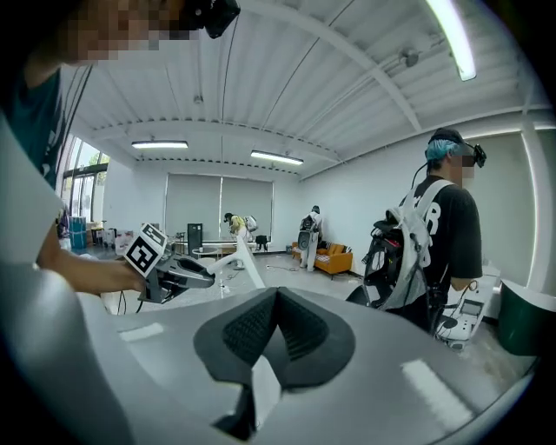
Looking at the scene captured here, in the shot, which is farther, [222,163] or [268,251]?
[268,251]

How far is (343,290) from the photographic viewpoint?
227.7cm

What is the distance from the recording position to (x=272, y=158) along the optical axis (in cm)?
288.7

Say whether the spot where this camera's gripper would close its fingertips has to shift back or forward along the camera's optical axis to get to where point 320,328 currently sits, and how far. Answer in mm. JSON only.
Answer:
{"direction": "back", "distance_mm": 26}

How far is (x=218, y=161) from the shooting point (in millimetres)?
3942

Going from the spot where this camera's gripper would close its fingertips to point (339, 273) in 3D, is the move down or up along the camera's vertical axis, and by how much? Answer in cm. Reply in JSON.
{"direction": "down", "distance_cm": 131.4}

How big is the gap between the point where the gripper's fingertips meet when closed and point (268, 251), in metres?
5.085

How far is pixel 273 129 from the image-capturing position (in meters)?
2.395

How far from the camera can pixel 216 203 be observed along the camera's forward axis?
14.192ft

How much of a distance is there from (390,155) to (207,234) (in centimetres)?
563.3

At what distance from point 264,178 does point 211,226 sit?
2.602m

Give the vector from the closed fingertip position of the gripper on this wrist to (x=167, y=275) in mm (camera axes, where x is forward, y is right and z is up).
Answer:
(123, -238, -69)

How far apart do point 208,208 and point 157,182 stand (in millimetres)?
2070

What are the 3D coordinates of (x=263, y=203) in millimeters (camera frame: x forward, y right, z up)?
(4936, -518, 660)

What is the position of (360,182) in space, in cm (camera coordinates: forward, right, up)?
(285.6, 206.9, 96.7)

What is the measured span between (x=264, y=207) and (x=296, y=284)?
3.121 metres

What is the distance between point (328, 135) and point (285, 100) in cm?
129.3

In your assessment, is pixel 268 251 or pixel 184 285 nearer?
pixel 184 285

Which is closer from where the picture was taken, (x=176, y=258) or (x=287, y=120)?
(x=176, y=258)

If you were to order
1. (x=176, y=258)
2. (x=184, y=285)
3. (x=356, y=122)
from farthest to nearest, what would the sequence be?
(x=356, y=122), (x=176, y=258), (x=184, y=285)

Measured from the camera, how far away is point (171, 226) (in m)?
3.768

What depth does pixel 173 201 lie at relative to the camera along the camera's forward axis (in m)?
3.770

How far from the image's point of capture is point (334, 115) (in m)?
1.782

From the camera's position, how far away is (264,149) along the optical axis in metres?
3.305

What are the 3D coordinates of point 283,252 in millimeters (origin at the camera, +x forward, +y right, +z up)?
(5225, 257, -1272)

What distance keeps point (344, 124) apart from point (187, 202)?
492.3 cm

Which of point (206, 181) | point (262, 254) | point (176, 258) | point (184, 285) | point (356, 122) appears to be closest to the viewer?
point (184, 285)
